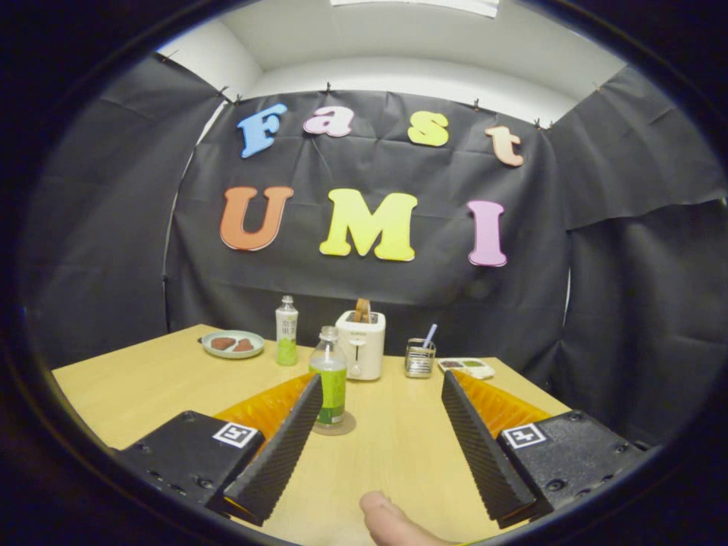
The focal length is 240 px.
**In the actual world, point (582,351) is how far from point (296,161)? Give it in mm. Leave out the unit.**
1471

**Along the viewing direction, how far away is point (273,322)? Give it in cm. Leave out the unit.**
85

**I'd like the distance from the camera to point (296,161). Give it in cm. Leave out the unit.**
89

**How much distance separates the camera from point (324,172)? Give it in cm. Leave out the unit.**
89

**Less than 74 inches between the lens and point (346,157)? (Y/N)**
Y

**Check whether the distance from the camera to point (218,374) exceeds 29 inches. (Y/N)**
N

